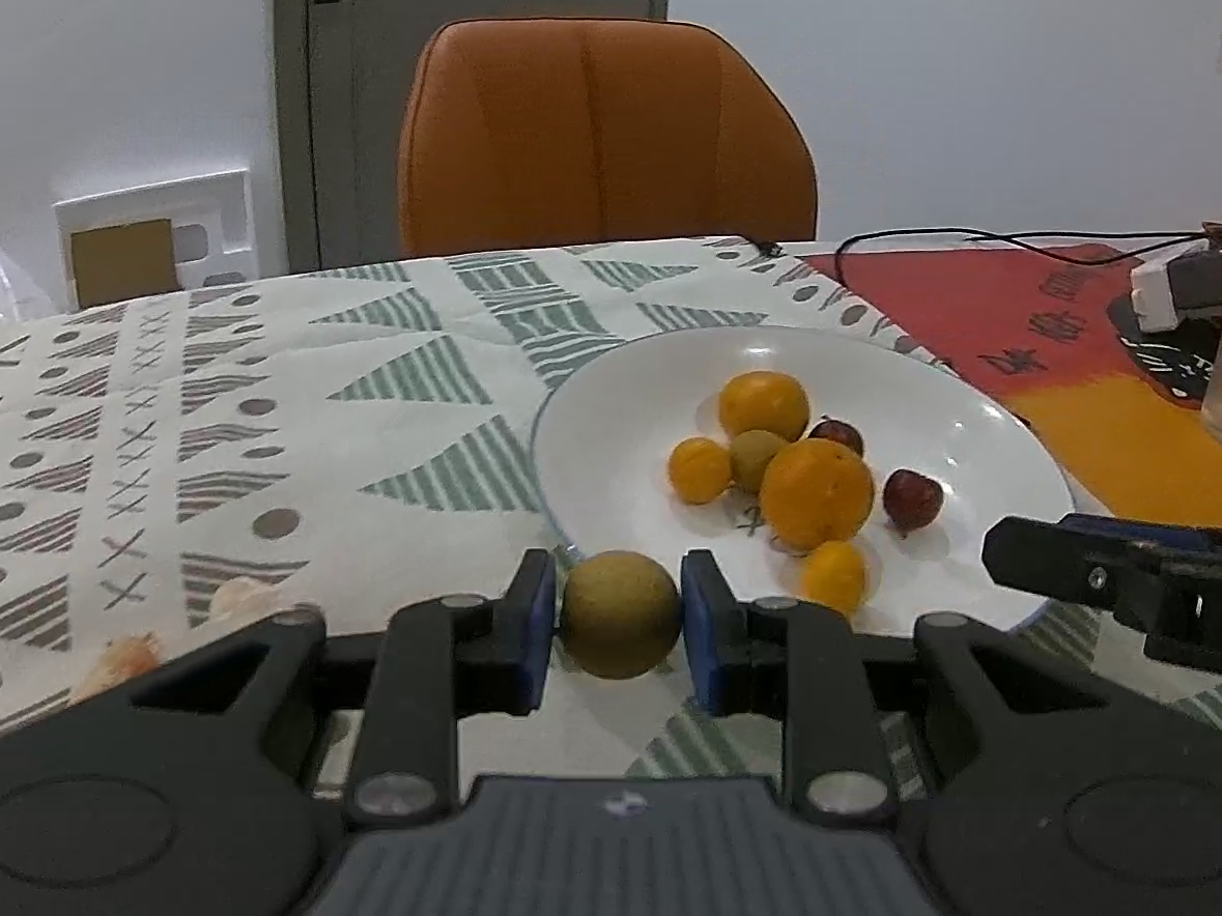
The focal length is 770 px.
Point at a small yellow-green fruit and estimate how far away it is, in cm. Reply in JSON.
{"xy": [621, 607], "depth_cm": 12.6}
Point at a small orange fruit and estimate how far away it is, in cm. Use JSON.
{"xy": [771, 401], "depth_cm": 31.5}
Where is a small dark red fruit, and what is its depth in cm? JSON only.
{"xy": [915, 499], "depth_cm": 28.1}
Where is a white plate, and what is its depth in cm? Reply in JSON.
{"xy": [609, 425], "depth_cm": 30.7}
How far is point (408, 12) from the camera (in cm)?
145.9
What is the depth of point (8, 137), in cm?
119.2
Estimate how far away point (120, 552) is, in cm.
23.8
